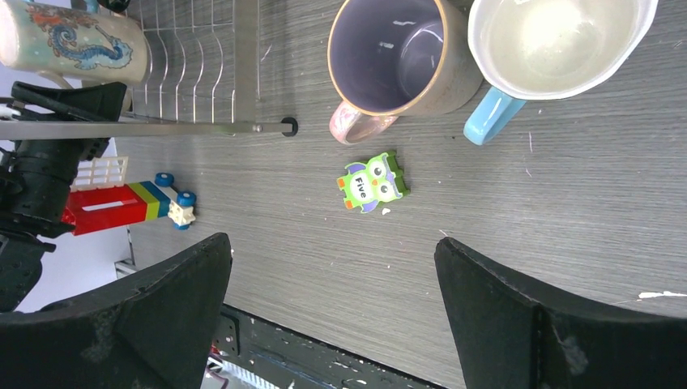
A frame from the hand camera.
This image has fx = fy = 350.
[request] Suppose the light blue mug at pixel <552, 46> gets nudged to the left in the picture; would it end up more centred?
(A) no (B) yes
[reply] B
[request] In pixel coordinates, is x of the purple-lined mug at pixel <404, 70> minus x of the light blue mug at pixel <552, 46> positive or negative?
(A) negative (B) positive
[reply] A
